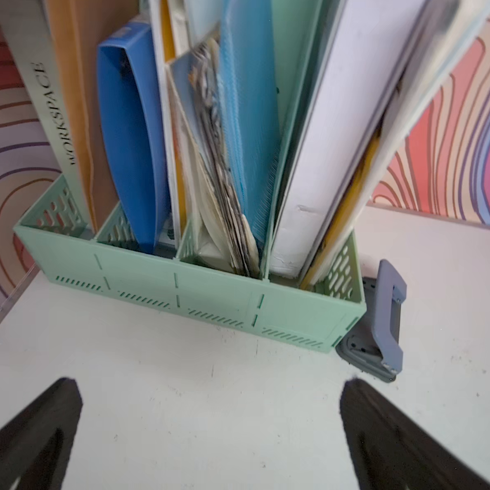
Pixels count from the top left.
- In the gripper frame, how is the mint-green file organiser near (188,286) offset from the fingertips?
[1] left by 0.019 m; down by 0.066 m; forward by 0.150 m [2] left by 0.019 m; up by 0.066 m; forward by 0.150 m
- [1] left by 0.019 m; down by 0.066 m; forward by 0.150 m
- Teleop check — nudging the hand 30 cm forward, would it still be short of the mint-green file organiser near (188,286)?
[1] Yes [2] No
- [2] No
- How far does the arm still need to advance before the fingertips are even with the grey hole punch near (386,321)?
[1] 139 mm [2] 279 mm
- [1] 139 mm
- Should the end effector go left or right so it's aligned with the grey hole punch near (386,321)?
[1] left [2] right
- [2] right
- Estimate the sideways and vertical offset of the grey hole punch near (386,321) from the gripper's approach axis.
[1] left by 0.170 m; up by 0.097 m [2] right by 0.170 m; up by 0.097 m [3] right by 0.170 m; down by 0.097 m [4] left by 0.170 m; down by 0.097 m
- [3] right by 0.170 m; down by 0.097 m
